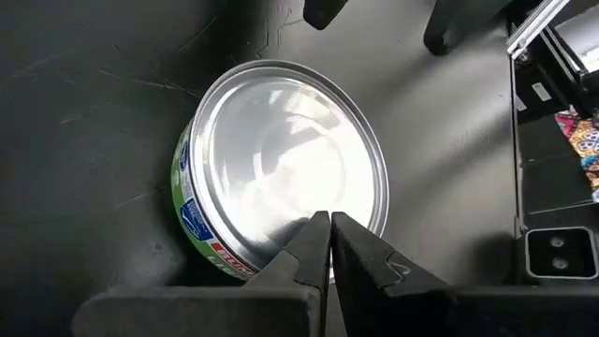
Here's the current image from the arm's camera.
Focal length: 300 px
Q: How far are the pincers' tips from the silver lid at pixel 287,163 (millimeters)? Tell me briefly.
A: About 27 mm from the silver lid at pixel 287,163.
